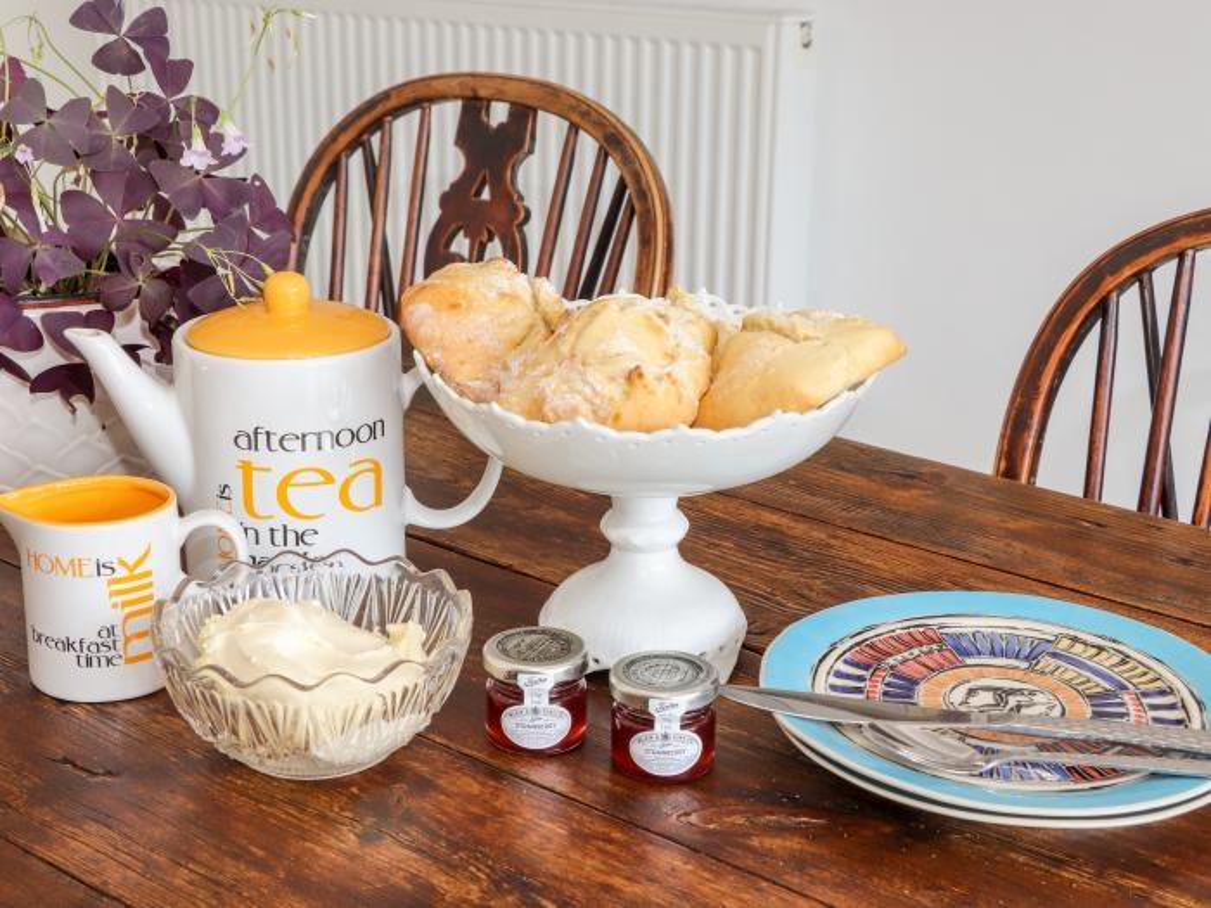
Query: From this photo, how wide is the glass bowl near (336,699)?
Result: Probably around 128 mm.
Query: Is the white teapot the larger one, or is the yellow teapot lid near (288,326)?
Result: The white teapot is physically larger.
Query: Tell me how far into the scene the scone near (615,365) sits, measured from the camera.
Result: That's 1111 mm.
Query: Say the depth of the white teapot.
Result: Its depth is about 1186 mm.
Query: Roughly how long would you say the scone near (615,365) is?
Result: It measures roughly 96 mm.
